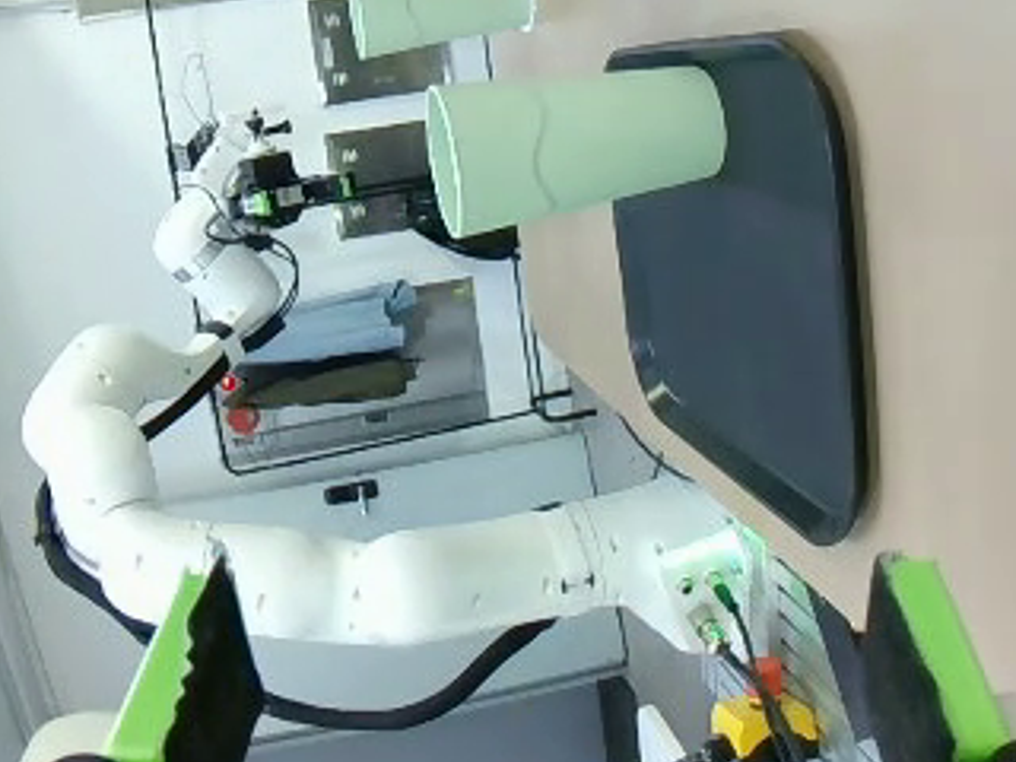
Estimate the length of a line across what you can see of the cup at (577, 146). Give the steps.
Real span ~ 7.0 cm
Edges: (566, 80), (588, 205)
Span in pixels = sqrt((588 - 566)**2 + (205 - 80)**2) = 127 px
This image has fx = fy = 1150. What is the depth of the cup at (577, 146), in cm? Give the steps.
Depth = focal length * real span / span in pixels = 1150 * 7.0 / 127 = 63.4 cm
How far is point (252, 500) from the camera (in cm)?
441.2
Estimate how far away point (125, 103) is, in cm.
408.7
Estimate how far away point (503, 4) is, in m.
1.019
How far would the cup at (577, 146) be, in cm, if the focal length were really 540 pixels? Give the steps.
Depth = focal length * real span / span in pixels = 540 * 7.0 / 127 = 29.8 cm
